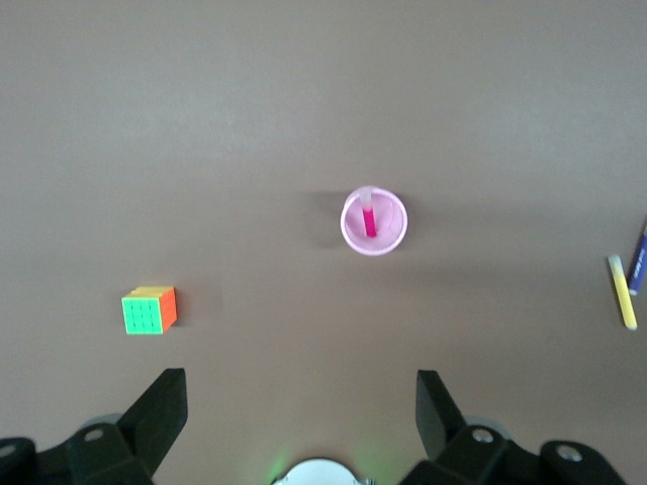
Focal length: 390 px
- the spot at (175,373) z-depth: 0.142 m.
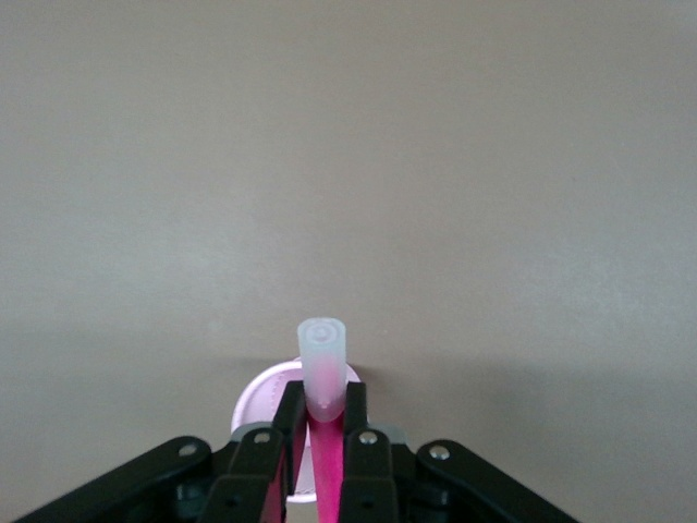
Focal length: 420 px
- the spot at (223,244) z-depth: 0.392 m.
